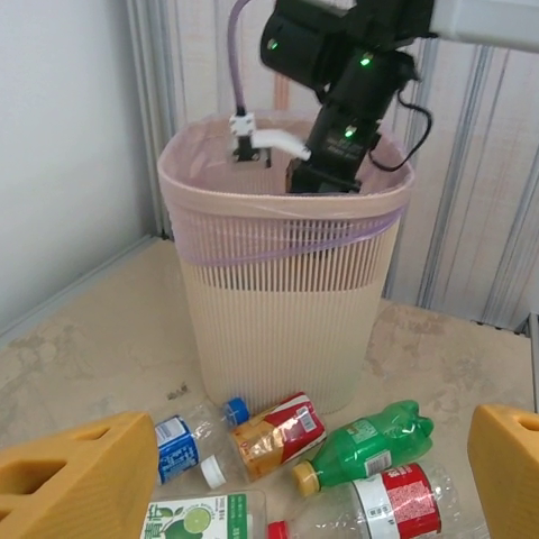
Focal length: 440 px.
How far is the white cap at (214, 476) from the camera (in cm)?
44.0
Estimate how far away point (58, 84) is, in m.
0.69
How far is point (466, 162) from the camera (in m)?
0.67
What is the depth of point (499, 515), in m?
0.08
